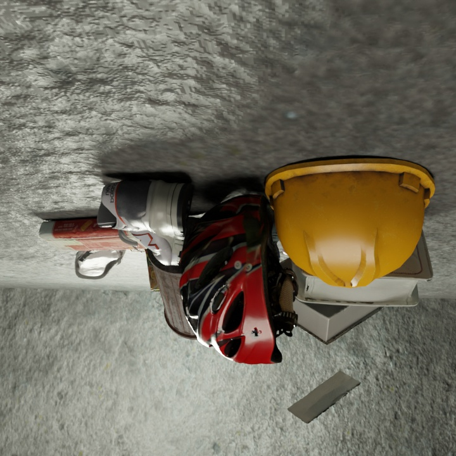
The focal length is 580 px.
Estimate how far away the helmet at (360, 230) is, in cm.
72.9
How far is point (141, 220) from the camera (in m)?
0.766
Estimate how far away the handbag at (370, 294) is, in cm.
91.4
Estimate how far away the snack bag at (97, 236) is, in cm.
104.3
